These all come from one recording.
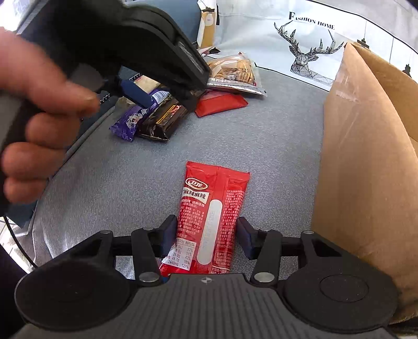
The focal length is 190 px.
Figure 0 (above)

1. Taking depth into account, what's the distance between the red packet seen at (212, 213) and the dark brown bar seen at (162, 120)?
about 13.8 cm
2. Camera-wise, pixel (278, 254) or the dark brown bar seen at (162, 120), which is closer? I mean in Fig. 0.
pixel (278, 254)
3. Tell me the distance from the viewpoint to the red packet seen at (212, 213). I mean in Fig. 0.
about 14.9 cm
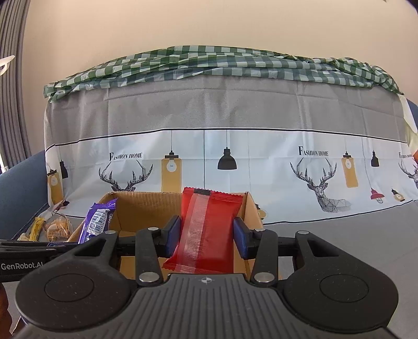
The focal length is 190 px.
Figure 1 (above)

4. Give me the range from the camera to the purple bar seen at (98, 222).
about 17.4 cm
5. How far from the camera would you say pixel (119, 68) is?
about 50.9 cm
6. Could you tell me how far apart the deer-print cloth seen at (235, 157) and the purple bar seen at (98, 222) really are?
about 46.6 cm
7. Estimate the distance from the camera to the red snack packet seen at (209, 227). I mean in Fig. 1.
about 13.4 cm
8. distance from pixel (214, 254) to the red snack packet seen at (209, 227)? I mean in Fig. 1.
about 2.0 cm
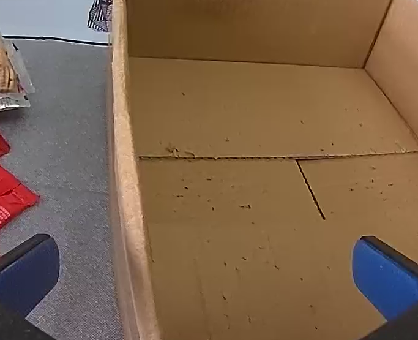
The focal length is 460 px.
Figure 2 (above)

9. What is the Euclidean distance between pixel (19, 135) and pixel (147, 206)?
about 13.9 cm
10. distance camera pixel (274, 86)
about 41.9 cm
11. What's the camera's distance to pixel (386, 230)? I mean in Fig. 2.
about 31.6 cm
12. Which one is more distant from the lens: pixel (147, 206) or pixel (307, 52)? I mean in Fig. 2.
pixel (307, 52)
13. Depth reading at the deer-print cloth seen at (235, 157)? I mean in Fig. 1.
about 58.3 cm
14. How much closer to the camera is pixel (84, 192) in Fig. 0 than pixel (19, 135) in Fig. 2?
17.0 cm
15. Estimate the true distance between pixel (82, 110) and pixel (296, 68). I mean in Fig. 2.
about 21.4 cm
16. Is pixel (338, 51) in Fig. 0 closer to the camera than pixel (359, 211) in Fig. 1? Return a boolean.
true
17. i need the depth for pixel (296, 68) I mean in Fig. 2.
about 44.5 cm
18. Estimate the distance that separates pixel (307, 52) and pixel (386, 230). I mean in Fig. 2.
about 20.4 cm
